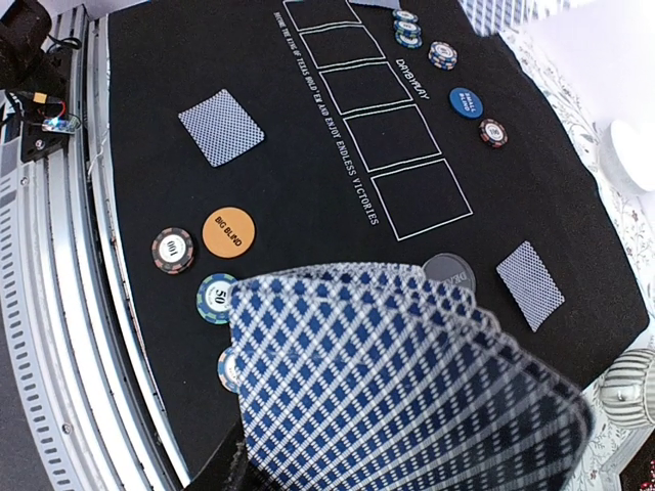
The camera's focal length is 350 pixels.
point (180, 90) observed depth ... 350 mm
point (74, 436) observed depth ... 231 mm
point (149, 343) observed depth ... 271 mm
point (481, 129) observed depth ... 390 mm
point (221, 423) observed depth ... 261 mm
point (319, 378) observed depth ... 54 mm
